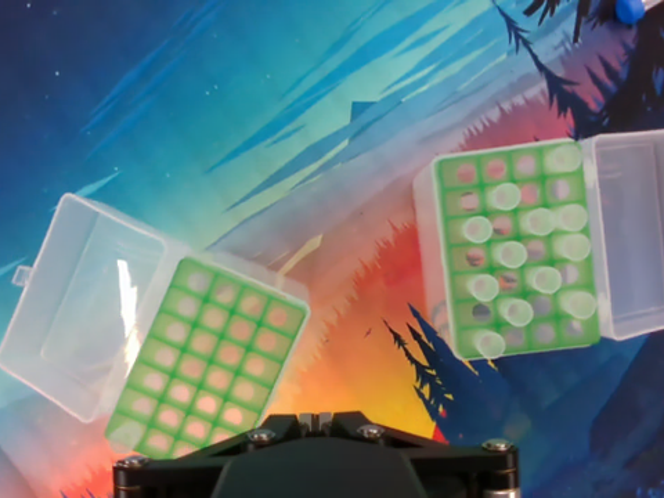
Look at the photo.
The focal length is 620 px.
In this image, which is closer: the spot at pixel (38,305) or the spot at pixel (450,136)?
the spot at pixel (38,305)
Tell me the distance from the viewpoint to the spot at pixel (370,44). Report lengths in m.
about 0.503 meters
The spot at pixel (109,44) and the spot at pixel (191,313): which is further from the camera?
the spot at pixel (109,44)
What depth does the camera see the spot at pixel (228,215) at in m?
about 0.510 meters
Given 1.1 meters, is the spot at pixel (35,477) nearer the camera than that?
yes
